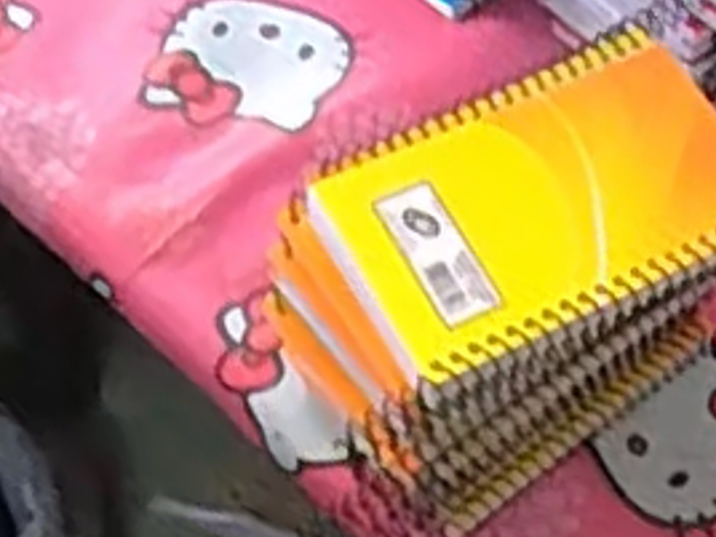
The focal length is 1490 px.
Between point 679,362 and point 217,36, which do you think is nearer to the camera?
point 679,362

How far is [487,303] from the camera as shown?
0.45 metres

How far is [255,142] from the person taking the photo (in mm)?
634

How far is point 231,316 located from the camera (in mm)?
589

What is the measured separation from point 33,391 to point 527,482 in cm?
94.6

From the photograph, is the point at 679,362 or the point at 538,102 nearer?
the point at 538,102

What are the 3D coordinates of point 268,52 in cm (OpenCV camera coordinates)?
(-3.7, -9.2, 65.4)

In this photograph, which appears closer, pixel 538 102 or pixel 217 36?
pixel 538 102

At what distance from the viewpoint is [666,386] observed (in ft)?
1.82

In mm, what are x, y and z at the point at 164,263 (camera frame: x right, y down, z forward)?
(-74, -2, 600)

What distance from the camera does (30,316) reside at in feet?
4.59

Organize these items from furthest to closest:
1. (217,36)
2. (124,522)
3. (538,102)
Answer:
(124,522)
(217,36)
(538,102)

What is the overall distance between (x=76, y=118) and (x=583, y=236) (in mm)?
265

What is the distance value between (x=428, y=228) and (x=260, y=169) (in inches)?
6.87

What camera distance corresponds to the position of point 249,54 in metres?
0.66

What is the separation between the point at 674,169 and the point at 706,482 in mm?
131

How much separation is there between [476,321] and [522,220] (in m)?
0.04

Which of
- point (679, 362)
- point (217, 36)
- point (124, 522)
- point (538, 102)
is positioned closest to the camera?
point (538, 102)

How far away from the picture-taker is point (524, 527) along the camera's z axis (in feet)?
1.75

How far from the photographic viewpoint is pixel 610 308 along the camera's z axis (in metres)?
0.46

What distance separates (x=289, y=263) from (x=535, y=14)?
0.711ft

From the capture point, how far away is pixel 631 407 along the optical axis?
550 millimetres

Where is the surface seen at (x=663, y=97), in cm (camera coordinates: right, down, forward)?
(10.1, -5.7, 49.0)
